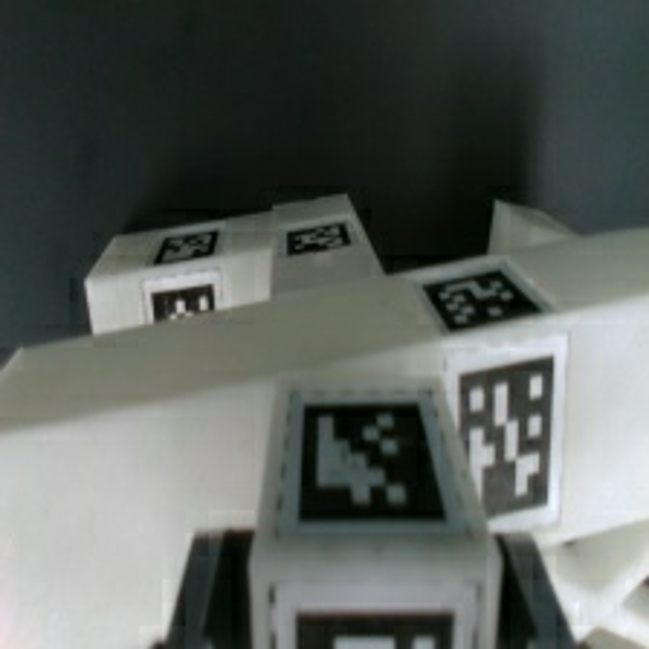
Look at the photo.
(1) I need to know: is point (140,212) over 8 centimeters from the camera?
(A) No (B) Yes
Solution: (B)
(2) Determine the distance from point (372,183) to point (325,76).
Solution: 3 centimeters.
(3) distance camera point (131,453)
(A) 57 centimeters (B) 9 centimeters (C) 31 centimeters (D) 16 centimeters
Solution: (B)
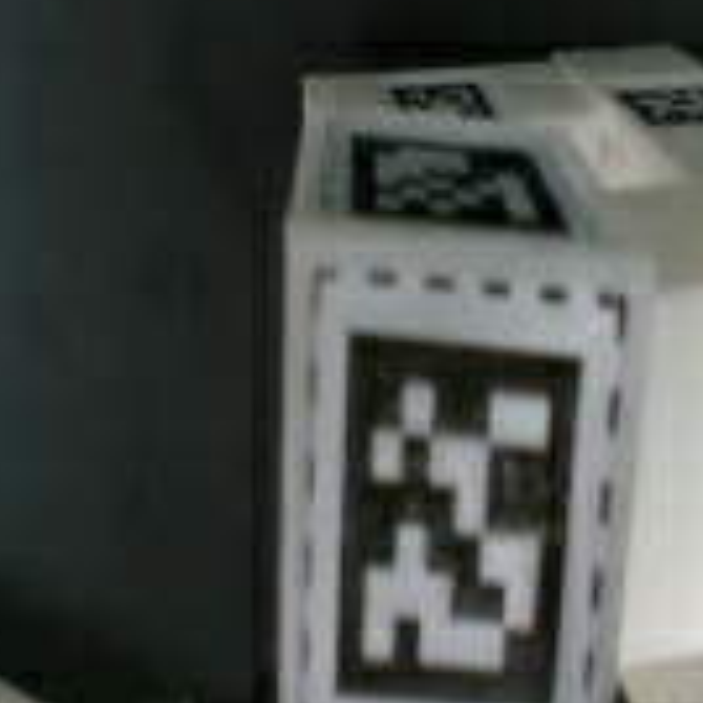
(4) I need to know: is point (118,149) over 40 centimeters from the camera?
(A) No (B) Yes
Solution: (A)
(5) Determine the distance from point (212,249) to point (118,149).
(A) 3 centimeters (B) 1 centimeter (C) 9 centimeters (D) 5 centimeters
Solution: (A)
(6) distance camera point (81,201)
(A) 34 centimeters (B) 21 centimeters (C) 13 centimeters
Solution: (B)
